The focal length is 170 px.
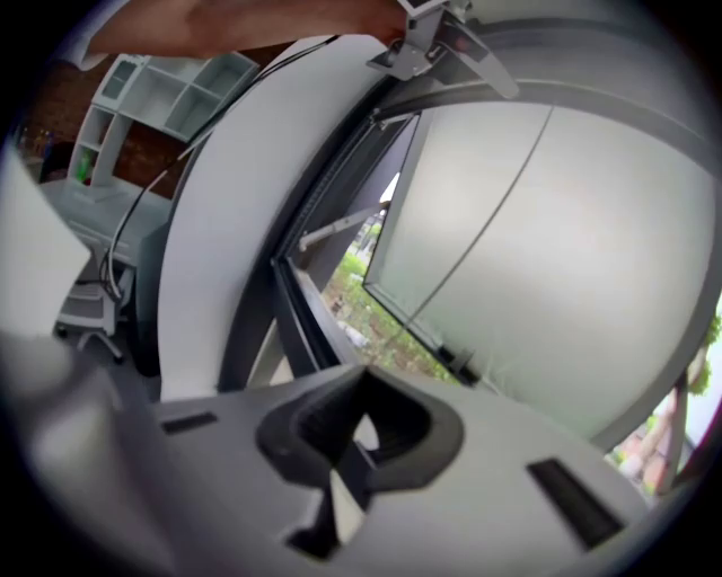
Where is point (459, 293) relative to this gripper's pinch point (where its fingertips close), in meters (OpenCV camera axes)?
(0.233, -0.029, 0.266)

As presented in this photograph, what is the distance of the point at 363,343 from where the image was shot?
180.1 centimetres

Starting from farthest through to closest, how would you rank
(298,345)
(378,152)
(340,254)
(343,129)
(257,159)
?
1. (340,254)
2. (378,152)
3. (343,129)
4. (257,159)
5. (298,345)

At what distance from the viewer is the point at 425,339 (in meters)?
0.418

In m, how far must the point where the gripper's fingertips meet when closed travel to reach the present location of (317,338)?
0.137

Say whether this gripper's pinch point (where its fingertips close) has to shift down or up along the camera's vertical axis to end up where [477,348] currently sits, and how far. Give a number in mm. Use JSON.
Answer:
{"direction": "down", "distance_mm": 94}

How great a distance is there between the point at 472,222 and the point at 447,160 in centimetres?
19.6

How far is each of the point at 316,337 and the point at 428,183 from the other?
1.598 ft

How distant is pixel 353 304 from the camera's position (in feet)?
7.535

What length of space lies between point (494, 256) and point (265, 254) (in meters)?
0.555

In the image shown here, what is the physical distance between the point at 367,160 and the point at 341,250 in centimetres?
30.2

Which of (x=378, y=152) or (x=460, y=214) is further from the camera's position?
(x=378, y=152)

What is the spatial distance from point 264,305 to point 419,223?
1.742 feet

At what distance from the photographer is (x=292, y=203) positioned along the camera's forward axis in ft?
1.301

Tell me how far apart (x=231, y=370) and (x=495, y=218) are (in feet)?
3.230

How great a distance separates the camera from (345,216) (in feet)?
1.561

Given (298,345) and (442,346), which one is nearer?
(298,345)

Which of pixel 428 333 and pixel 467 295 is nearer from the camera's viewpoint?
pixel 467 295

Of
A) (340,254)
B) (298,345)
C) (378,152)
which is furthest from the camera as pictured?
(340,254)

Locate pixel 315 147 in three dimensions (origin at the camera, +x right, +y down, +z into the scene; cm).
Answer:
(-12.9, -35.8, 36.7)

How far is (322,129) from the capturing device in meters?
0.347

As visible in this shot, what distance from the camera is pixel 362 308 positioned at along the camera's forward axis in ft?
7.249

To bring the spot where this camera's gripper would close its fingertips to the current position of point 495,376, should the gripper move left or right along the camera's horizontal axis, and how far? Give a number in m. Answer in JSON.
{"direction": "right", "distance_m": 0.290}

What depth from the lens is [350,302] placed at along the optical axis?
2279 millimetres

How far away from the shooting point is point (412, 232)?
1.597ft

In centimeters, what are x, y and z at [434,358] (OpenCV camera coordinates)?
(17.7, 18.9, 38.9)

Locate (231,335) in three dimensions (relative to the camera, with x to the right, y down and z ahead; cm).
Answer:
(-45.3, 17.7, 48.3)
